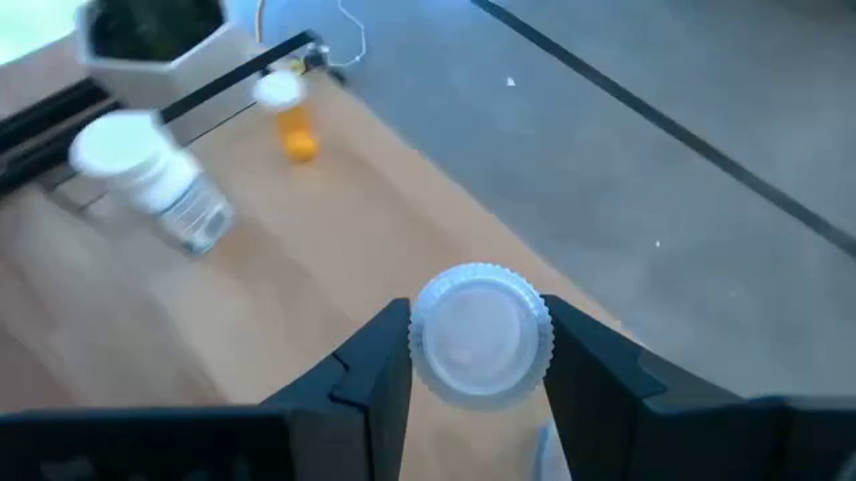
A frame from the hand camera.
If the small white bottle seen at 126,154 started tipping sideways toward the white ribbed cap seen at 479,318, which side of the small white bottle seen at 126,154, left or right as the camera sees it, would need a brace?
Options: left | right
right
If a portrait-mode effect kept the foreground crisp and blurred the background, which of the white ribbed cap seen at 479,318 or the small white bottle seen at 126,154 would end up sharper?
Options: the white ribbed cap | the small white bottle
the white ribbed cap
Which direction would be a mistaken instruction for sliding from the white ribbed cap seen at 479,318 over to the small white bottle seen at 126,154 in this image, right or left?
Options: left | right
right
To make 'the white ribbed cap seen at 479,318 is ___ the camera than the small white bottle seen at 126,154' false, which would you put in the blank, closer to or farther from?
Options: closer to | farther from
farther from
